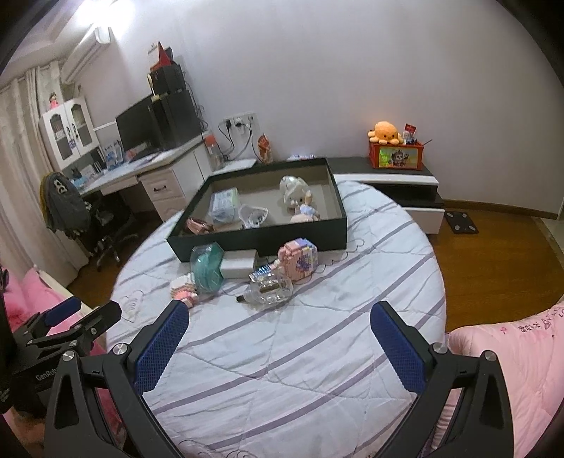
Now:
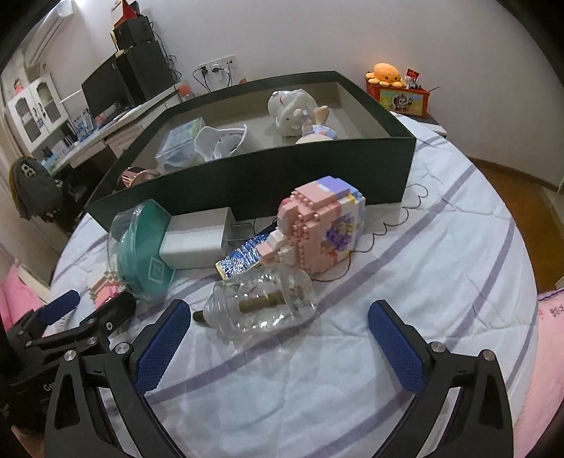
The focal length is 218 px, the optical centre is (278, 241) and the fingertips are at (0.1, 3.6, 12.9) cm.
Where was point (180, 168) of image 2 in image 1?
[224, 223]
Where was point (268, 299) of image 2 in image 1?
[273, 286]
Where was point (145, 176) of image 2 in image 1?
[206, 227]
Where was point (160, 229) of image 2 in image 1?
[219, 257]
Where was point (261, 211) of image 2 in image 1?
[272, 252]
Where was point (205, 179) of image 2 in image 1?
[244, 235]
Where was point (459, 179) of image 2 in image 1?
[389, 233]
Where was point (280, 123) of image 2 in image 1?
[285, 200]
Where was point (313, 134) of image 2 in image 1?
[300, 214]
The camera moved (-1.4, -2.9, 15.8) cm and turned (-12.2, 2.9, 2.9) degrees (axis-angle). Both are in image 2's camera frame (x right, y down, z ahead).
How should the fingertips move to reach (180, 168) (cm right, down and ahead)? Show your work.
Same point in image 1: (224, 223)
Lens distortion: too large to triangulate
Estimated depth ≈ 22.6 cm
Right of the camera ≈ -11.4 cm
Down from the camera ≈ -8.6 cm
From the fingertips = (right, down, depth) − fingertips = (-11.4, -8.6, 22.6) − (0.1, 3.6, 12.9) = (-11.5, -12.2, 9.7) cm
Would closing now pinch that exact spot? no
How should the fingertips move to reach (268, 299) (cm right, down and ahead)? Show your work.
Same point in image 1: (273, 286)
Lens distortion: small
Corrected for the turn = (273, 286) rotated by (12.2, -2.9, -2.9) degrees = (263, 239)
Disparity in y = 239 − 299 = -60 px
Pixels from centre = 239 − 241 = -2 px
Depth = (focal length × move down − pixels from centre × move ahead) / disparity = (218 × (-2.9) − (-2) × 15.8) / (-60) = (-632.2 − (-31.6)) / (-60) = -600.6 / (-60) = 10.0 cm
Right of the camera = (x − centre x) × depth / focal length = (268 − 278) × 10.0 / 218 = -0.5 cm
Down from the camera = (y − centre y) × depth / focal length = (299 − 241) × 10.0 / 218 = 2.7 cm
From the fingertips = (right, down, depth) − fingertips = (-0.5, 2.7, 10.0) − (0.1, 3.6, 12.9) = (-0.6, -0.9, -2.9) cm
Would closing now pinch that exact spot? maybe
